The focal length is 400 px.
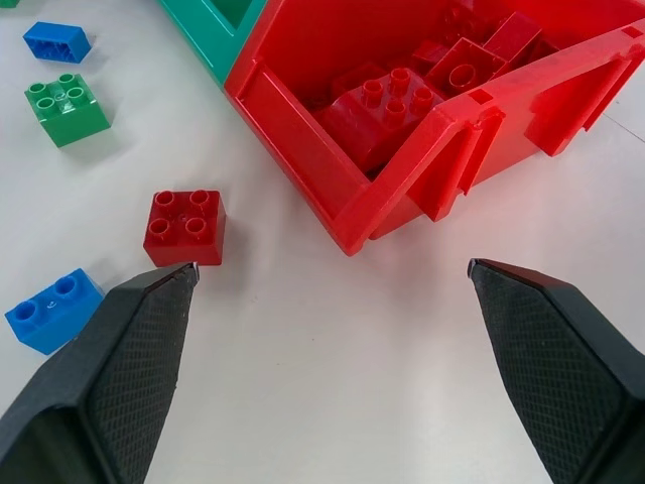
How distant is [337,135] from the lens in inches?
7.15

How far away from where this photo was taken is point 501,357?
0.286 feet

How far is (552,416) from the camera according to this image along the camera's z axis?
2.71 inches

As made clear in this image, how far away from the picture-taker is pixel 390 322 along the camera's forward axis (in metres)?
0.18

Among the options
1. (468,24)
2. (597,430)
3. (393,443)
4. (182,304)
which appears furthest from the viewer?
(468,24)

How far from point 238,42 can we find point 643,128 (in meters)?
0.25

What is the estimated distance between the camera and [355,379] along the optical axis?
168 mm

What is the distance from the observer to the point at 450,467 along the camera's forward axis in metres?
0.15

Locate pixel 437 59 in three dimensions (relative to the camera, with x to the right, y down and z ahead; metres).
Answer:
(0.070, -0.105, 0.229)

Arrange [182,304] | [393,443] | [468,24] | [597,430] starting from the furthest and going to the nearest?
[468,24] > [393,443] > [182,304] > [597,430]

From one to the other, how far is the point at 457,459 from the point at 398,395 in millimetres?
31

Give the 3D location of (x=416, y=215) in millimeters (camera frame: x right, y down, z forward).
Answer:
(52, -14, 207)

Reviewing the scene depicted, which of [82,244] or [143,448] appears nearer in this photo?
[143,448]

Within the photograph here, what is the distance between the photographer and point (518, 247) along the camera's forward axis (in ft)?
0.66

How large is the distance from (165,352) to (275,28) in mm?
162

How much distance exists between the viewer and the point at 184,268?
0.09 meters

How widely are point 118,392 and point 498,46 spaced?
23.5 centimetres

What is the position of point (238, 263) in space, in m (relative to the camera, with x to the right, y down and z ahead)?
(-0.039, 0.011, 0.197)

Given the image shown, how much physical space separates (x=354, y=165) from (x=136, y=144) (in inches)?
5.68

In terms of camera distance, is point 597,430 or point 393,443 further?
point 393,443

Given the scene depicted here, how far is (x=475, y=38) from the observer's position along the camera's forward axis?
236 mm

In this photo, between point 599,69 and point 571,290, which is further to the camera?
point 599,69

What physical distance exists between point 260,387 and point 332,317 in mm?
44
